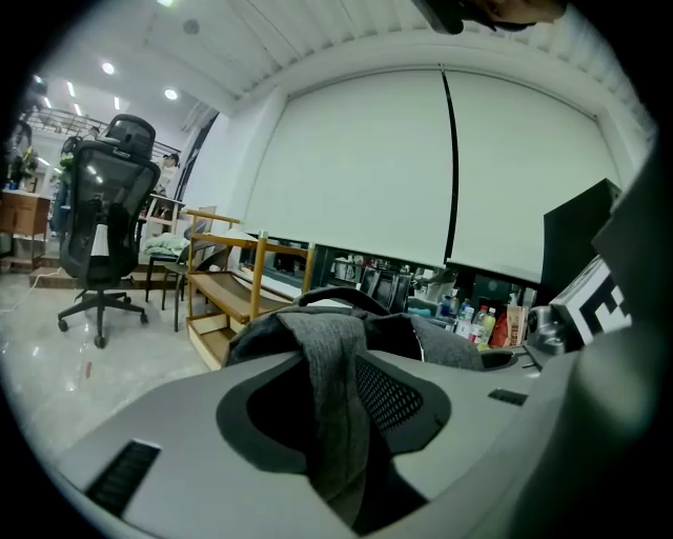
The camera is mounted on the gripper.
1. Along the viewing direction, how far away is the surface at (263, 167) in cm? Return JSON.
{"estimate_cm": 138}
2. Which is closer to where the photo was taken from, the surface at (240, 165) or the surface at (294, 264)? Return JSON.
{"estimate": "surface at (240, 165)"}
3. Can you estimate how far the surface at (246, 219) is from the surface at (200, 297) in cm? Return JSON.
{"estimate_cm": 97}
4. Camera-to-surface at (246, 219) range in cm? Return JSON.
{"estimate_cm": 143}
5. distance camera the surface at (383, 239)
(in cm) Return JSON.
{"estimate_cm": 87}
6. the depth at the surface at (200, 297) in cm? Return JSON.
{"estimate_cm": 137}
